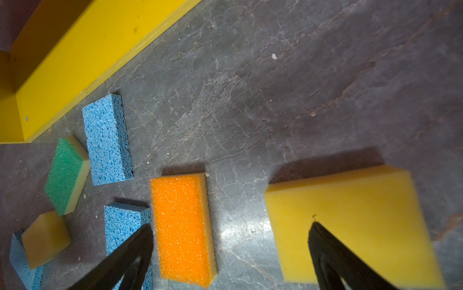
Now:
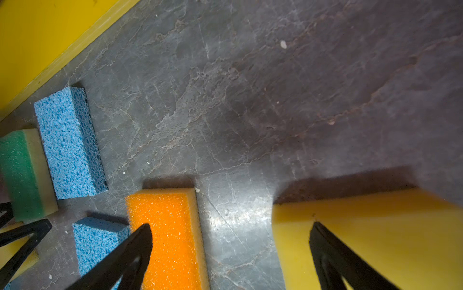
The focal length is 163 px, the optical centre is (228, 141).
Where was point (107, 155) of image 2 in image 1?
[135, 148]
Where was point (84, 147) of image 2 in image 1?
[118, 141]
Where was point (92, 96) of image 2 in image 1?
[126, 101]
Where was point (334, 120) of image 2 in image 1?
[314, 113]
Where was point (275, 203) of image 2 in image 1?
[270, 183]
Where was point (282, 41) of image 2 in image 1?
[273, 54]
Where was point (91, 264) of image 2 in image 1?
[117, 241]
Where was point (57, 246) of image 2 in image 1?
[87, 230]
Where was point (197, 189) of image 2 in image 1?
[206, 174]
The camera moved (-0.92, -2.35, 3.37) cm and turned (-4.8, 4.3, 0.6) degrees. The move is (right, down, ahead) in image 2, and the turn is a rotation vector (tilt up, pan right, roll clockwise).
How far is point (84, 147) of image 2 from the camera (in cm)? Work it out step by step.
Same point in image 1: (118, 141)
Lens distortion: small
With the camera's turn undone = (118, 141) rotated by (4.8, -4.3, -0.6) degrees = (99, 128)
Parallax in y = 128 − 147 = -19 px
Pixels from centre = 128 − 141 = -13 px
Depth = (focal length × move down − pixels from centre × move ahead) ÷ parallax = (163 × (-2.35) − (-13) × 3.37) ÷ (-19) = (-383.05 − (-43.81)) ÷ (-19) = -339.24 ÷ (-19) = 17.9 cm
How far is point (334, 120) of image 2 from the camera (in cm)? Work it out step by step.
Same point in image 1: (314, 113)
Lens distortion: small
With the camera's turn undone = (314, 113) rotated by (4.8, -4.3, -0.6) degrees = (300, 99)
Parallax in x = 300 − 334 = -34 px
Pixels from centre = 300 − 228 = 72 px
Depth = (focal length × move right − pixels from centre × move ahead) ÷ parallax = (163 × (-0.92) − 72 × 3.37) ÷ (-34) = (-149.96 − 242.64) ÷ (-34) = -392.6 ÷ (-34) = 11.5 cm
